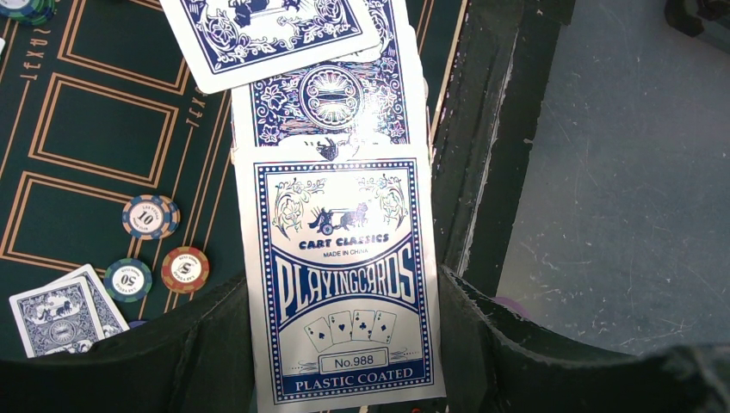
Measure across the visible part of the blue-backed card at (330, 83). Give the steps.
Physical size ≈ 6.3 cm
Opposite edges: (233, 98), (422, 70)
Apparent size = √((422 - 233)² + (98 - 70)²) = 191 px
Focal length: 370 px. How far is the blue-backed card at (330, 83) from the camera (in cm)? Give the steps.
Distance from the camera = focal length · physical size / apparent size = 370 · 6.3 / 191 = 12.2 cm
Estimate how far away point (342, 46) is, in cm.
12.0
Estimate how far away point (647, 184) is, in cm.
44.8
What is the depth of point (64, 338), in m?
0.328
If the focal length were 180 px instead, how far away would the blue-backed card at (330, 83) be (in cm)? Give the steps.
Distance from the camera = focal length · physical size / apparent size = 180 · 6.3 / 191 = 5.9 cm
